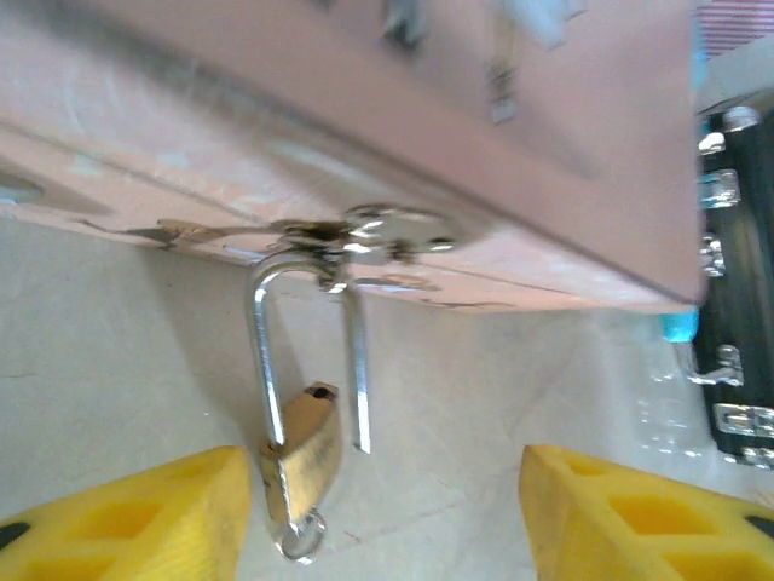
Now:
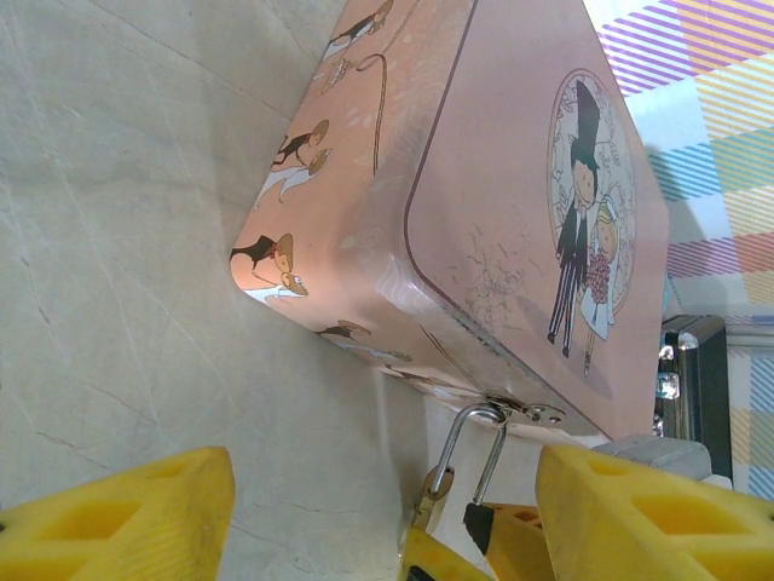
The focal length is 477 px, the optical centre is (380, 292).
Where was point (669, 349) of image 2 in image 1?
[716, 136]
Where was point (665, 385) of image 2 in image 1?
[716, 189]
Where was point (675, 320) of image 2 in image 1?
[718, 106]
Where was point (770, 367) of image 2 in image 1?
out of view
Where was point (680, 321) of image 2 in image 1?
[725, 104]
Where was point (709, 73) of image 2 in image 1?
out of view
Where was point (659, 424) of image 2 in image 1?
[715, 245]
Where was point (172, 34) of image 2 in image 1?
out of view
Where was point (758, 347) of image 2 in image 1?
out of view
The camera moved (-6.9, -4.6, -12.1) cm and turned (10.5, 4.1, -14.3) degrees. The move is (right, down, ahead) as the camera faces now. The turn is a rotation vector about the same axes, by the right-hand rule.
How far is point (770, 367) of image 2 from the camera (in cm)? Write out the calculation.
Same point in image 1: out of view, so can't triangulate
Depth: about 75.1 cm
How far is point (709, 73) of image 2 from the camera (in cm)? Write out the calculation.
Same point in image 1: out of view, so can't triangulate
Depth: about 45.0 cm
